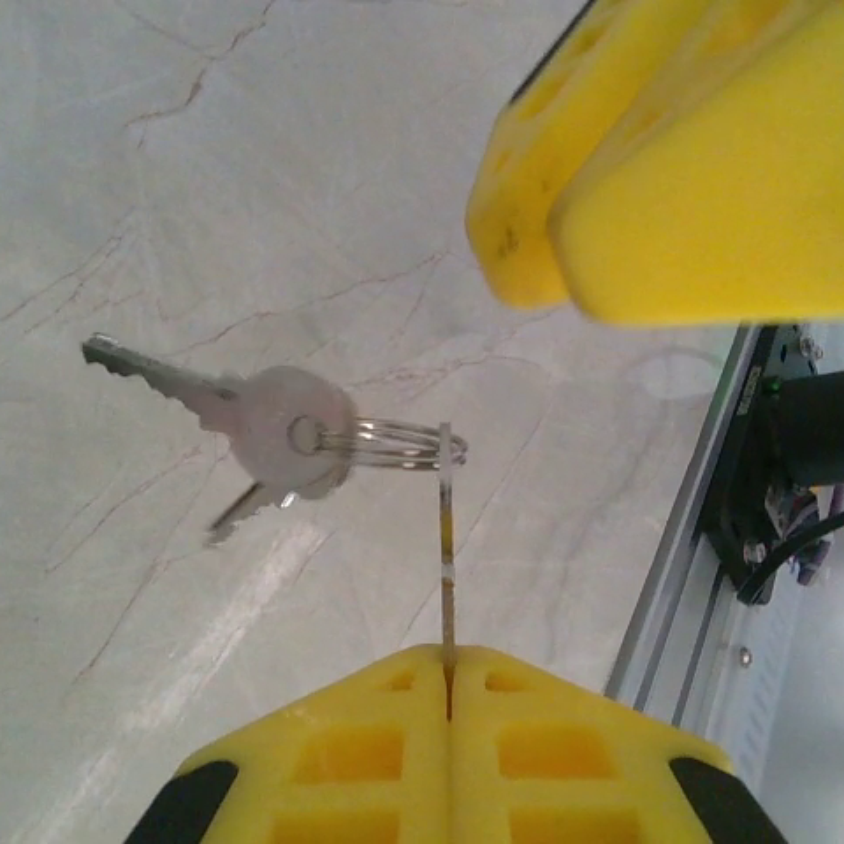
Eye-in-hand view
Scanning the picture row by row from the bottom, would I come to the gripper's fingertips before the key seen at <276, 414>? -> Yes.
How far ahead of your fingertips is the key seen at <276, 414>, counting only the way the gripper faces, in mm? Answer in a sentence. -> Ignoring sideways offset, the key seen at <276, 414> is ahead of the fingertips along the gripper's pointing direction by 87 millimetres.
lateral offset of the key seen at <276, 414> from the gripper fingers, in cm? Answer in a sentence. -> Seen from the wrist camera, the key seen at <276, 414> is offset from the fingertips by 4.2 centimetres to the left.
